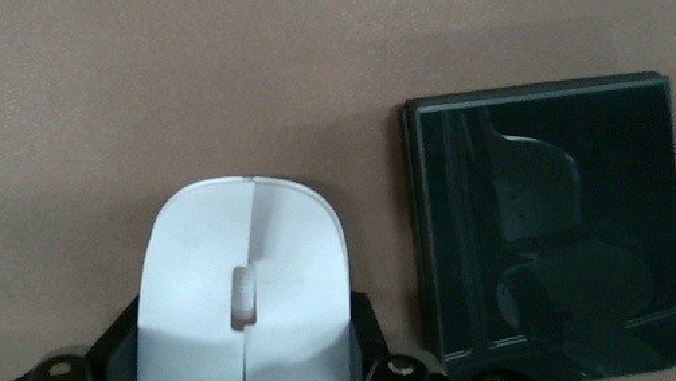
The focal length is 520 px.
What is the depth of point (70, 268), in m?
0.150
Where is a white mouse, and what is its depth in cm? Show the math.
Position in the image: (245, 350)
Endpoints: (139, 321), (348, 321)
Size in pixels = 348 - 139 = 209 px
Real size: about 5.4 cm
Distance from the camera = focal length * real size / size in pixels = 520 * 5.4 / 209 = 13.4 cm
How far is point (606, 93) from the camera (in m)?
0.137
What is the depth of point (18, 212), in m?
0.149
